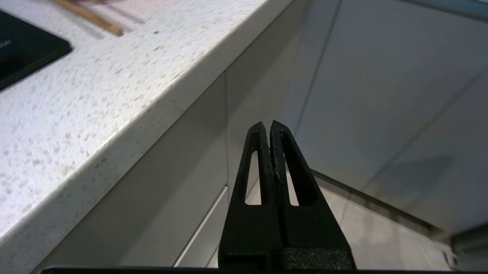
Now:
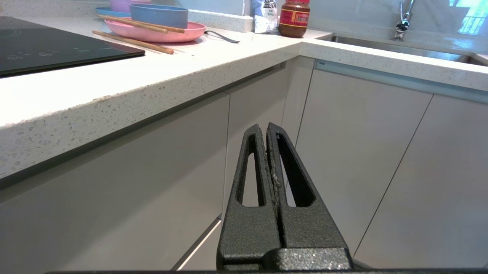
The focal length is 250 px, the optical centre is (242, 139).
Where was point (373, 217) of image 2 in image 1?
[390, 161]
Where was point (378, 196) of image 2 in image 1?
[400, 143]
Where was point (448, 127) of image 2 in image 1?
out of view
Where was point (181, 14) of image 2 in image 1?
out of view
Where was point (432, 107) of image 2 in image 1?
out of view
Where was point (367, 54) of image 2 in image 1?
out of view
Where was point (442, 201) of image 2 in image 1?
[477, 153]
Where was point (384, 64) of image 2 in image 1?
out of view
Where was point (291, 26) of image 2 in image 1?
out of view
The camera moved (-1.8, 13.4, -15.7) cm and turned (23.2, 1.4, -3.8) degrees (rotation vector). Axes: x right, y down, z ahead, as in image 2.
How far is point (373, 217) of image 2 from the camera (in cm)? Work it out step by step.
In image 1: (390, 161)
Lens distortion: small
Without the rotation = (390, 161) rotated by (-23.2, -1.4, 3.8) degrees = (396, 283)
Shift in y = 283 - 217 = 66 px
Pixels from centre = 283 - 139 = 144 px
Depth = (focal length × move down - pixels from centre × move ahead) / shift = (250 × 13.4 - 144 × (-15.7)) / 66 = (3350 - (-2260.8)) / 66 = 5610.8 / 66 = 85.0 cm
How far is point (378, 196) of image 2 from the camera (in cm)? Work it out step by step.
In image 1: (400, 143)
Lens distortion: small
Without the rotation = (400, 143) rotated by (-23.2, -1.4, 3.8) degrees = (403, 262)
Shift in y = 262 - 196 = 66 px
Pixels from centre = 262 - 139 = 123 px
Depth = (focal length × move down - pixels from centre × move ahead) / shift = (250 × 13.4 - 123 × (-15.7)) / 66 = (3350 - (-1931.1)) / 66 = 5281.1 / 66 = 80.0 cm
